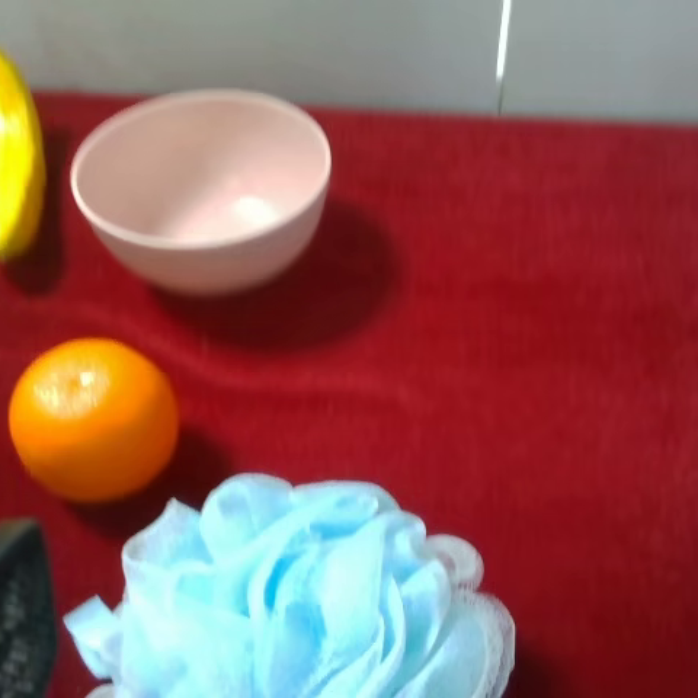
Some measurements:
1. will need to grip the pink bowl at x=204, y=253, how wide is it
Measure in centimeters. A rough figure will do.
14 centimeters.
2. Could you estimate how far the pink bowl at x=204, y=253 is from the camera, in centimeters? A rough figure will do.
47 centimeters.
